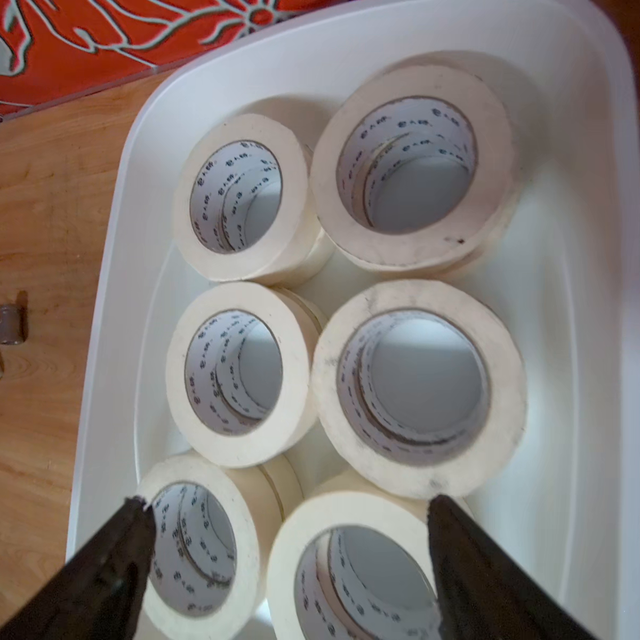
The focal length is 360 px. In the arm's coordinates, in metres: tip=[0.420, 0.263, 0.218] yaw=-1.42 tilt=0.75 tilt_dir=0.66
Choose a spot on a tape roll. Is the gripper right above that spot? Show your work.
Tape roll: at (420, 458)
Where the gripper would land: (380, 442)
Gap right in the image ≈ 0.021 m
Gap up in the image ≈ -0.007 m
Image right, in the arm's axes = (cos(yaw), sin(yaw)) = (cos(-1.42), sin(-1.42)) = (0.150, -0.989)
Image up, in the arm's axes = (-sin(yaw), cos(yaw)) = (0.989, 0.150)
Move = gap right · image right + gap up · image up = 0.021 · (0.150, -0.989) + (-0.007) · (0.989, 0.150) = (-0.004, -0.022) m
Target = tip + move = (0.420, 0.263) + (-0.004, -0.022) = (0.416, 0.241) m
Length of the move = √((-0.004)² + (-0.022)²) = 0.022 m
Lined up (within 0.02 m)? 0.022 ≥ 0.02, so no
